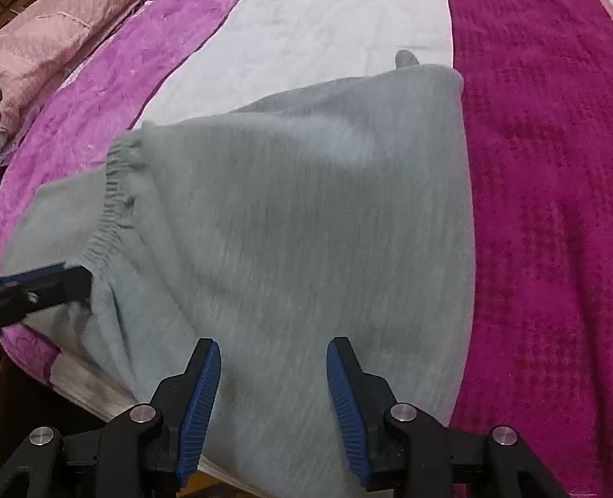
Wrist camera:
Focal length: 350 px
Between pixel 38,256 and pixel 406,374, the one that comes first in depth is pixel 406,374.
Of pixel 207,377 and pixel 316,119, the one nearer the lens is pixel 207,377.
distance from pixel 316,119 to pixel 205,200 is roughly 2.4in
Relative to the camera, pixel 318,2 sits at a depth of 11.8in.
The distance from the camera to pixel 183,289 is 5.9in.
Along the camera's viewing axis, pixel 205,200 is 5.9in out.
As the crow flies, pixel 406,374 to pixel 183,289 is 4.0in.
